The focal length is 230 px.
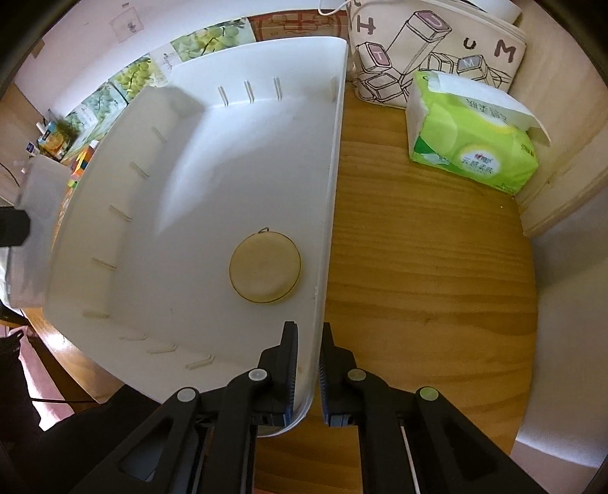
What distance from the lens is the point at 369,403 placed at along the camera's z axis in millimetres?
62

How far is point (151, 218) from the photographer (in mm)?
205

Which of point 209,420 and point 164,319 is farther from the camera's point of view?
point 164,319

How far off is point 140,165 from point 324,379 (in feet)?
0.959

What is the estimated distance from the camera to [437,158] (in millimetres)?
166

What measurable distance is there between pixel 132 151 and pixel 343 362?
297 millimetres

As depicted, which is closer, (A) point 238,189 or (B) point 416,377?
(B) point 416,377

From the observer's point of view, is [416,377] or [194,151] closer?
[416,377]

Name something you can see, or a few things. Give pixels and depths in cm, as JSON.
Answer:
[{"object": "wooden desk", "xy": [426, 266], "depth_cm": 16.1}]

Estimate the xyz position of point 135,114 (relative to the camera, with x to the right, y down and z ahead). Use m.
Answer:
(-0.201, -0.179, 0.176)

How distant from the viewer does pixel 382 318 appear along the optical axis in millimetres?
155

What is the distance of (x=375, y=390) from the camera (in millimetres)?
68

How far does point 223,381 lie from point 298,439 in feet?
0.229

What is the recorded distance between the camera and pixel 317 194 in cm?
18.5

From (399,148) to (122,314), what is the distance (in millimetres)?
321

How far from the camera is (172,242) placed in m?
0.192

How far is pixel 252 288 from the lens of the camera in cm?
15.7

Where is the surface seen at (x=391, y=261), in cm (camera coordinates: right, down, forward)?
(6.2, -0.4, 16.5)
